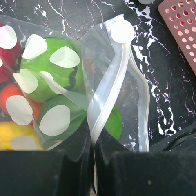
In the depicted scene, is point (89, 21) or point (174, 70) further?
point (174, 70)

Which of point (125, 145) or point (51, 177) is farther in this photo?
point (125, 145)

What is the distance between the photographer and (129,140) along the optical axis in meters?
0.331

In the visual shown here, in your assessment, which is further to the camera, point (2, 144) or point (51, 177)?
point (2, 144)

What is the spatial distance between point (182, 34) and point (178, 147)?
0.227m

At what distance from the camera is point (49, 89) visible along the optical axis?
0.175 metres

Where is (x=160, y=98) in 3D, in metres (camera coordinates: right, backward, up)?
(0.119, -0.339, 0.000)

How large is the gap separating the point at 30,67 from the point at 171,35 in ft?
0.892

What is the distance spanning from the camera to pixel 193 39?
0.964 ft

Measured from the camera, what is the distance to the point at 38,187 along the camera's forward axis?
0.095 ft

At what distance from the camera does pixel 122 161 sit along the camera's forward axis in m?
0.032

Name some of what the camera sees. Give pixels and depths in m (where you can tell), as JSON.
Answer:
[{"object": "table", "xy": [175, 98], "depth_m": 0.351}, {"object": "zip-top bag", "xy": [97, 53]}, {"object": "zipper", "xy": [117, 89], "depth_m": 0.118}]

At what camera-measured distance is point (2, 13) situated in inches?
9.53

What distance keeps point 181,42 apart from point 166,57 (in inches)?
1.37

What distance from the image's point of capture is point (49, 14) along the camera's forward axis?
0.261 meters

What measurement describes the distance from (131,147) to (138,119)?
0.184ft

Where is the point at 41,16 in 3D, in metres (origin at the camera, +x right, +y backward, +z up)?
(-0.083, -0.258, 0.120)

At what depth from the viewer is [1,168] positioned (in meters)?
0.031
